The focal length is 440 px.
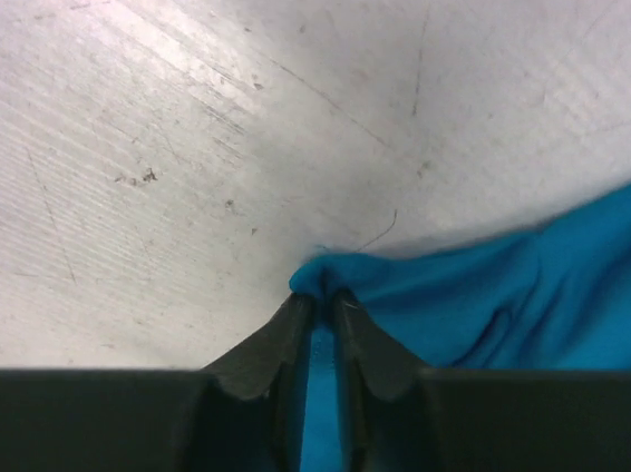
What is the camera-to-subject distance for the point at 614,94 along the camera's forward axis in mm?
108

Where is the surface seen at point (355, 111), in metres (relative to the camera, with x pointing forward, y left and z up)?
(0.114, -0.010, 0.032)

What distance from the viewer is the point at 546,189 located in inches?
4.88

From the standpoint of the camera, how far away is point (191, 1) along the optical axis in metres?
0.101

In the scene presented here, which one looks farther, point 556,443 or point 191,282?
point 191,282

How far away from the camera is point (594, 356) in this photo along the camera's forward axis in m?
0.152

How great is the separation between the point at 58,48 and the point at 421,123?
9.2 centimetres

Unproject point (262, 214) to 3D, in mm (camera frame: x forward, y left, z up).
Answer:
(132, 16, 6)

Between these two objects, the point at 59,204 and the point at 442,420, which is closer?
the point at 442,420

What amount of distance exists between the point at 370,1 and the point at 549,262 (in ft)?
0.313

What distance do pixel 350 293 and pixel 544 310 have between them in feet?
0.228

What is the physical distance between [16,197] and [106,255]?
30 mm

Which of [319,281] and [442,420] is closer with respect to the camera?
[442,420]

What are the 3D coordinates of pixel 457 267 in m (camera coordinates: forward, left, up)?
(0.138, -0.045, -0.010)

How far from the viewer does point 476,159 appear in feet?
0.393

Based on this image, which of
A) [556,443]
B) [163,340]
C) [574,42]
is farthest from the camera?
[163,340]

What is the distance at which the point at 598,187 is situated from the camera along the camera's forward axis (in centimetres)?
12.3

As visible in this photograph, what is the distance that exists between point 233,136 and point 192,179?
0.061 ft

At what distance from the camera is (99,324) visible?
16.1cm

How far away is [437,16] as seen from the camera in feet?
0.329

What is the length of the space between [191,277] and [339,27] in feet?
0.295

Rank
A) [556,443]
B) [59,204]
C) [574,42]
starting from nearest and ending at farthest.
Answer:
[556,443] < [574,42] < [59,204]

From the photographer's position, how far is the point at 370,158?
0.121 m
